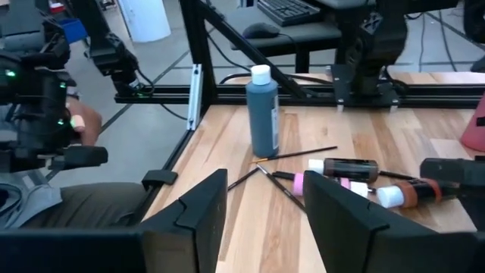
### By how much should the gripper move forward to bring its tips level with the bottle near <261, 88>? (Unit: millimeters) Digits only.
274

